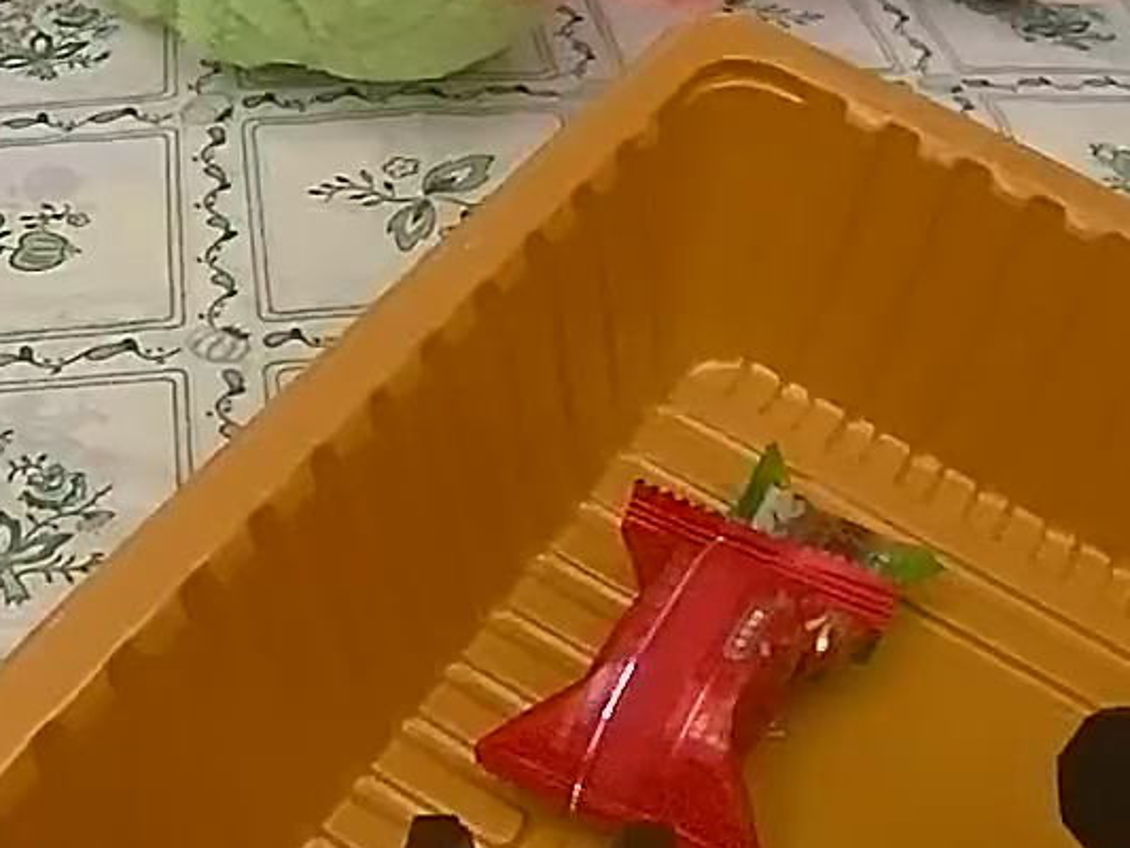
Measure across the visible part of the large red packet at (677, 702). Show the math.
True size ≈ 5.7 cm
Edge pixels: (613, 825), (766, 534)
Size in pixels = √((766 - 613)² + (825 - 534)²) = 329 px
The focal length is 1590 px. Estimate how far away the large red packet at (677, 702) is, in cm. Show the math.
Depth = focal length · true size / size in pixels = 1590 · 5.7 / 329 = 27.5 cm
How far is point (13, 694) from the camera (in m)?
0.201
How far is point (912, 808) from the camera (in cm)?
27.5
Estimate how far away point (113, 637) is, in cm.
20.8
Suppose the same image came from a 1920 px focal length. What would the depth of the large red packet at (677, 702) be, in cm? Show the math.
Depth = focal length · true size / size in pixels = 1920 · 5.7 / 329 = 33.3 cm
